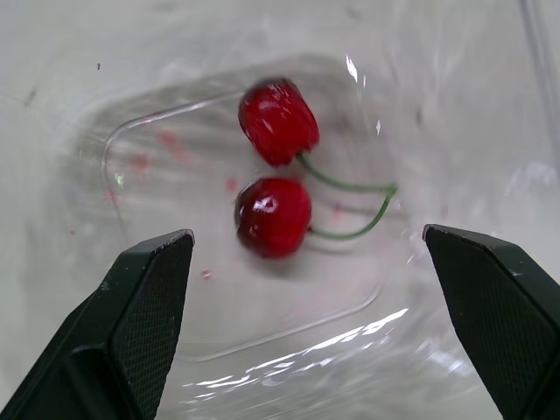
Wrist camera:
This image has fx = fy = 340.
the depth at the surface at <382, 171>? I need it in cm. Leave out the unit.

14.0

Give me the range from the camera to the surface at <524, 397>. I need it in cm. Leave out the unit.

6.2

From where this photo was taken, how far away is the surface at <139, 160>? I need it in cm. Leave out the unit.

13.5

